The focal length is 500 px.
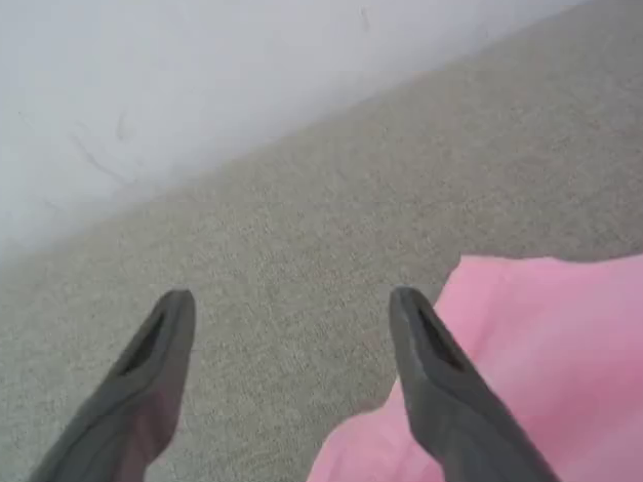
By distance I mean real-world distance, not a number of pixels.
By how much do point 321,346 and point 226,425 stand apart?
0.052 m

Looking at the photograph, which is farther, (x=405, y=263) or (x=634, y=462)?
(x=405, y=263)

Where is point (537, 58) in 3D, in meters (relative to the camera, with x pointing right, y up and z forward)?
(0.133, 0.113, 0.309)

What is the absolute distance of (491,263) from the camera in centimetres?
20.8

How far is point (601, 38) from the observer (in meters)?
0.305

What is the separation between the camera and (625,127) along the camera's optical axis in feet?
0.819

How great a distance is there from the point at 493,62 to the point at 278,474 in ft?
0.896

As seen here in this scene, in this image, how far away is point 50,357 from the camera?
0.882ft

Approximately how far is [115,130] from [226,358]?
0.872 feet

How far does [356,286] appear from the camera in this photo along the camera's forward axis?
0.237 meters

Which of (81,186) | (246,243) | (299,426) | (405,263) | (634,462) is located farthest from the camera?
(81,186)

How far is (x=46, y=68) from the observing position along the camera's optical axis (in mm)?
356

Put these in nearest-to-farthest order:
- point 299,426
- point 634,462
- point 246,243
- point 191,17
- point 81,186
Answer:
point 634,462 → point 299,426 → point 246,243 → point 191,17 → point 81,186

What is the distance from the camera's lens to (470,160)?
268 millimetres

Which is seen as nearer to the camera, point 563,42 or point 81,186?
point 563,42

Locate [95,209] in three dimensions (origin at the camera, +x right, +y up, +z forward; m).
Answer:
(-0.209, 0.029, 0.461)

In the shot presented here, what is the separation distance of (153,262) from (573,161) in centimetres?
23.3

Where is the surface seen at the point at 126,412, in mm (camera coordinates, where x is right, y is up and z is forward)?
(-28, -25, 73)

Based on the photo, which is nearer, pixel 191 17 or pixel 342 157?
pixel 342 157

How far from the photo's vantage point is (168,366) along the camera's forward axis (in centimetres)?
8.4

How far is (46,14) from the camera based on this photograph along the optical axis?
33.0cm

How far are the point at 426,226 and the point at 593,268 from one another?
7.6 cm

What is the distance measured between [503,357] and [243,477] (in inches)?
4.29
